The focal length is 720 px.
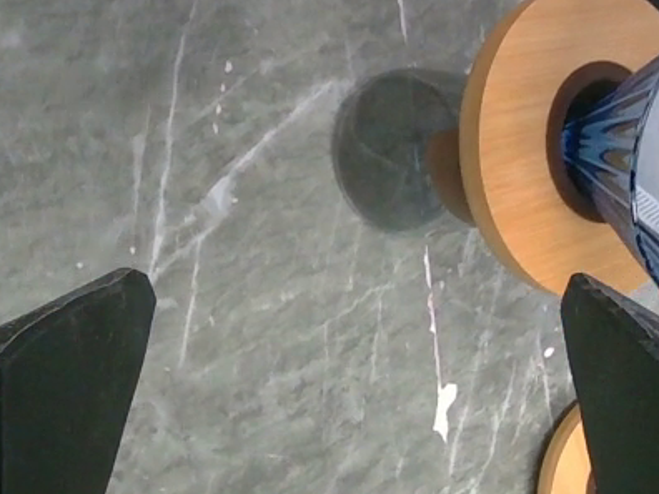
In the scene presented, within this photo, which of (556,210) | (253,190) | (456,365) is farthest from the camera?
(456,365)

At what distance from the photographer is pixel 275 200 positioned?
0.358 meters

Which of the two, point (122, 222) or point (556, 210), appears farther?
point (122, 222)

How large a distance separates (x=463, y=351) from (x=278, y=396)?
0.379ft

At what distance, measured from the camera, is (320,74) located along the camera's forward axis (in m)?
0.361

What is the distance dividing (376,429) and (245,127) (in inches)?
7.01

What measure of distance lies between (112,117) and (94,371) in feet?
0.711

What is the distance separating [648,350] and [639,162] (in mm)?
107

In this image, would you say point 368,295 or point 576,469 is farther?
point 576,469

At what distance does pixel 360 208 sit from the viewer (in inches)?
14.95

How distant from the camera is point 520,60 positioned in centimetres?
23.9

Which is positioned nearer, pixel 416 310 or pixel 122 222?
pixel 122 222

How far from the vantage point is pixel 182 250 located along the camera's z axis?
1.116ft

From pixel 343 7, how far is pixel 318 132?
0.066 metres

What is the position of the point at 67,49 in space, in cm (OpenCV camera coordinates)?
(-11.1, -8.5, 30.9)

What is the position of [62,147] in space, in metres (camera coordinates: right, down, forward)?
(-0.113, -0.043, 0.313)

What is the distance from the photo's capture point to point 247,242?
0.354 meters

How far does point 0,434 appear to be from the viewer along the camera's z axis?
97 mm

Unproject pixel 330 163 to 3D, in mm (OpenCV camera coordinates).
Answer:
(1, -43, 369)

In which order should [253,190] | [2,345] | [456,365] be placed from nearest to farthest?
[2,345] < [253,190] < [456,365]

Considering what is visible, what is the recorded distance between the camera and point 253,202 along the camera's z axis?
1.158ft

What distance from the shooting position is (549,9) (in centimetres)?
24.3

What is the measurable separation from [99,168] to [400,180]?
15.5cm
